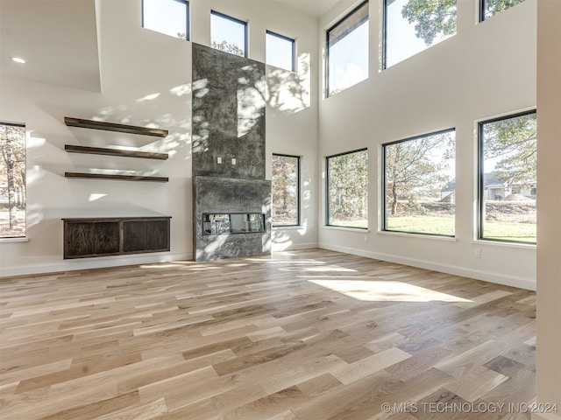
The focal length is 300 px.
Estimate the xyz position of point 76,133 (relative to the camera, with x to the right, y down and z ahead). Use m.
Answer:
(-3.16, -1.19, 4.60)

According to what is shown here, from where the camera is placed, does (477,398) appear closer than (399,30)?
Yes

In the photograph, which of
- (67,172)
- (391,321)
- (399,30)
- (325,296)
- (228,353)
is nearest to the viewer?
(228,353)

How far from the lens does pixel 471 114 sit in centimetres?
409

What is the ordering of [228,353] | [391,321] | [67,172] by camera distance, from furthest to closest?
[67,172] → [391,321] → [228,353]

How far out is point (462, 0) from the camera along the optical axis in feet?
13.9

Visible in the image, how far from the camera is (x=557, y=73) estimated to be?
120 centimetres

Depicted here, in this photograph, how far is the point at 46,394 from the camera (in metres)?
1.58

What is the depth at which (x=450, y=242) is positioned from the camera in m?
4.36

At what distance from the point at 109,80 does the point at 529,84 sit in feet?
19.4

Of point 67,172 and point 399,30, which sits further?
point 399,30

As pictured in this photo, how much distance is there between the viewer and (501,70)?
3775 mm

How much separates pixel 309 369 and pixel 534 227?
347cm

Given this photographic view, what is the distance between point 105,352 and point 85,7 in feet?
9.45

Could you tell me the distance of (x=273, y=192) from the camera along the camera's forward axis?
6.52 meters

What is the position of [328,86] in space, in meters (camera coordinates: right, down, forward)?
(1.11, -2.88, 6.88)

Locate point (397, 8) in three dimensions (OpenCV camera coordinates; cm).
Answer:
(209, -360, 529)

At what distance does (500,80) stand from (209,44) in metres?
4.85

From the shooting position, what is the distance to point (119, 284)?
147 inches

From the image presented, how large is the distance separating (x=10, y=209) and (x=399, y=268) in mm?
5863

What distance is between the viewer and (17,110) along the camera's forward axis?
4.23 meters

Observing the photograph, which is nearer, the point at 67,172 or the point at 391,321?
the point at 391,321

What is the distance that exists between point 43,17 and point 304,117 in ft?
16.1
